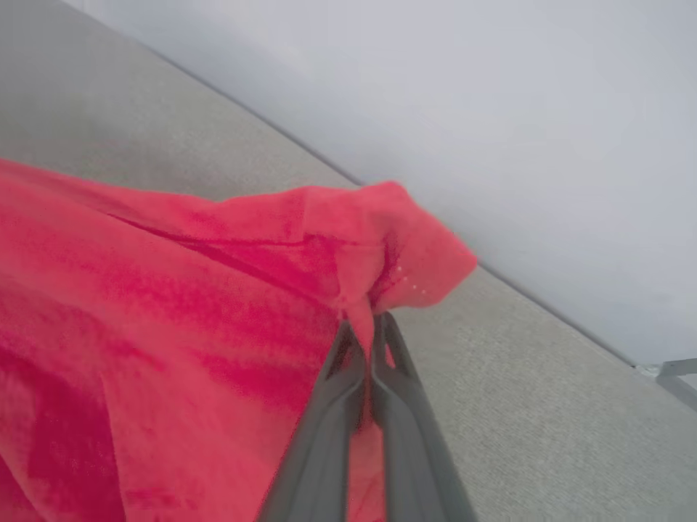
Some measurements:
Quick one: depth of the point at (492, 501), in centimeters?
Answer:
25.0 cm
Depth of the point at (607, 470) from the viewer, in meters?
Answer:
0.268 m
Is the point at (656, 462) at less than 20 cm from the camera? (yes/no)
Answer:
No
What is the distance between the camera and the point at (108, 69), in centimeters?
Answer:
35.8 cm
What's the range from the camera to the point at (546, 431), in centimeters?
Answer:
27.2 cm
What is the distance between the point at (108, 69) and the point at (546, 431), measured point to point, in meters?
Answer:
0.515 m
